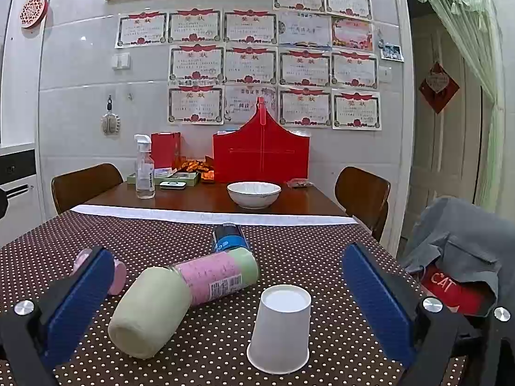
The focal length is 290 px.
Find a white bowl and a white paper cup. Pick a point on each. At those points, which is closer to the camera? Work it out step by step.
White bowl: at (254, 196), depth ≈ 83.9 cm
White paper cup: at (279, 343), depth ≈ 25.3 cm
Compare the depths: 25.3 < 83.9
Closer to the camera: white paper cup
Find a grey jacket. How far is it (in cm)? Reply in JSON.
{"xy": [469, 236], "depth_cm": 51.2}
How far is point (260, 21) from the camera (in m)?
1.326
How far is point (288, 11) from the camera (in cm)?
131.0
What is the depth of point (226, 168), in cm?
124.9
